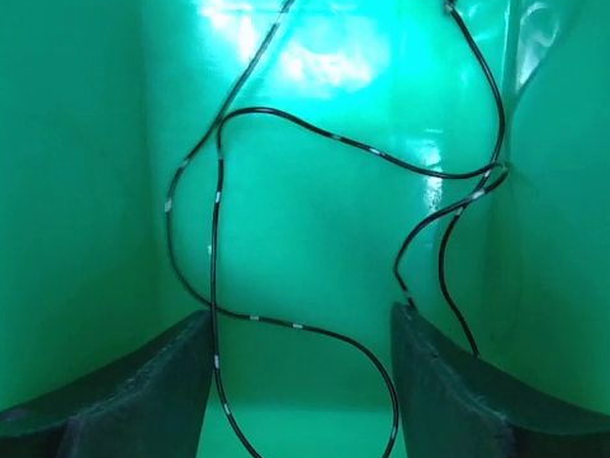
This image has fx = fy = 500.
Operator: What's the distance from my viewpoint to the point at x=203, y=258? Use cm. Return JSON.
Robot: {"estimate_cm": 15.2}
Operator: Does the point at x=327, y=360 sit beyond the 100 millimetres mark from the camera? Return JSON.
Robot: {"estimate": true}
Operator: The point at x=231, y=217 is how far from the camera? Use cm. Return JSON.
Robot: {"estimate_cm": 14.8}
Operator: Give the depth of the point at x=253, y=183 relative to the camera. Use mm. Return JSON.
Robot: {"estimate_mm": 145}
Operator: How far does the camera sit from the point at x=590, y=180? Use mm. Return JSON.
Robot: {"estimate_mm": 104}
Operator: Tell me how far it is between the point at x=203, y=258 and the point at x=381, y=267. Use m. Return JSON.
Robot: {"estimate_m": 0.053}
